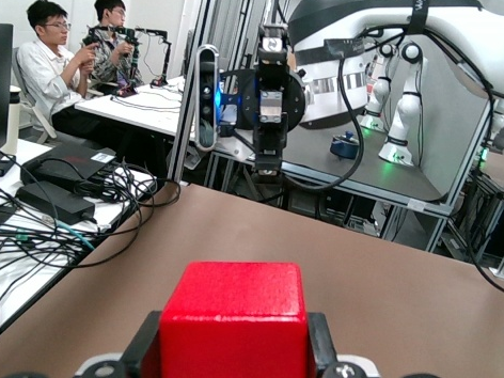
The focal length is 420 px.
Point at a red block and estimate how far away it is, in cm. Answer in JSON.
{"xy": [233, 327], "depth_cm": 13.4}
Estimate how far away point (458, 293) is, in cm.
123.5
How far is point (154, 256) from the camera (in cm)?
99.6
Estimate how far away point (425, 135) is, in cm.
289.2
